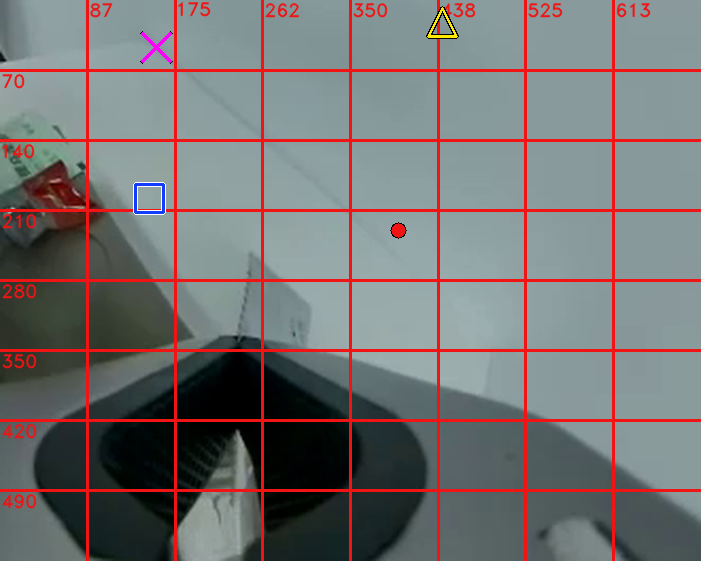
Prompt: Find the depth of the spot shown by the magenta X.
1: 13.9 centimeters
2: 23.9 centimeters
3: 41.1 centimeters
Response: 3

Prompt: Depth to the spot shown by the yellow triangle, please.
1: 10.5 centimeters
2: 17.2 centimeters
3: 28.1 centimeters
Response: 3

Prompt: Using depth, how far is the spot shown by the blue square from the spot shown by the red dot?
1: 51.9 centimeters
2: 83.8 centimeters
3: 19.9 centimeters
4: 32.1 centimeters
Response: 4

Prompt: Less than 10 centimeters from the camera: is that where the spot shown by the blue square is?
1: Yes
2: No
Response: 2

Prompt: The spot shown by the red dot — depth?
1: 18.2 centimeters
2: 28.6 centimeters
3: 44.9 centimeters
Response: 3

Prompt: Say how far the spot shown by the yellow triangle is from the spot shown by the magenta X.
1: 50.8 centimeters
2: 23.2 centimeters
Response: 1

